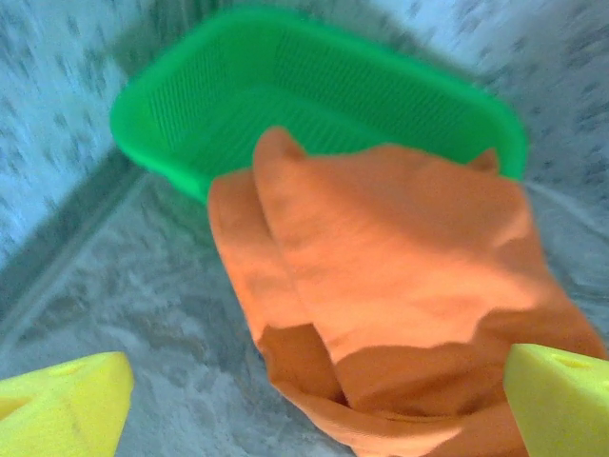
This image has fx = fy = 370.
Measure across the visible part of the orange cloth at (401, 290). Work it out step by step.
True size ≈ 25.4 cm
Opposite edges: (266, 361), (533, 221)
Size in pixels = √((533 - 266)² + (361 - 221)²) = 301 px
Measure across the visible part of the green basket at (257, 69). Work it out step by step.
True size ≈ 37.4 cm
Opposite edges: (112, 112), (473, 86)
Size in pixels = √((473 - 112)² + (112 - 86)²) = 362 px
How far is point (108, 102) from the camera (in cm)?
40.5
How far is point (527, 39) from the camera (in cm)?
37.8
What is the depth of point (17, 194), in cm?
34.3
